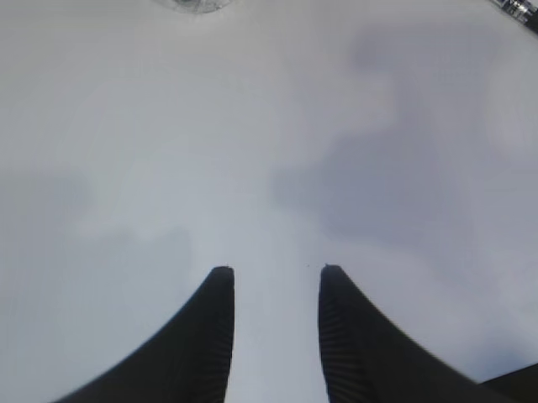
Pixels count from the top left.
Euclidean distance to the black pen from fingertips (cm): 26.3
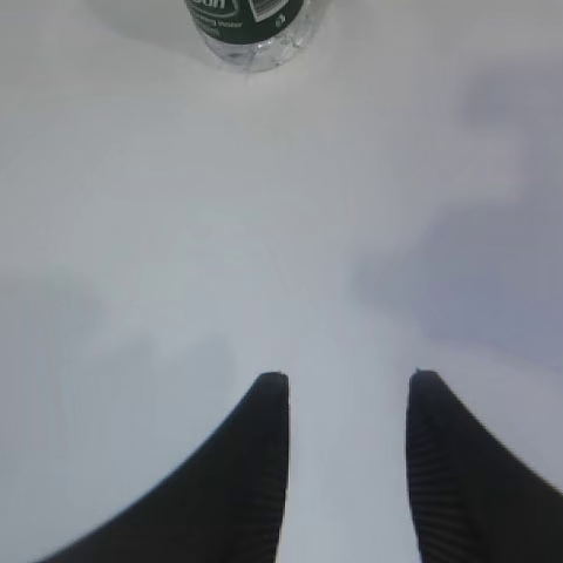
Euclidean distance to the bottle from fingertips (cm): 21.0
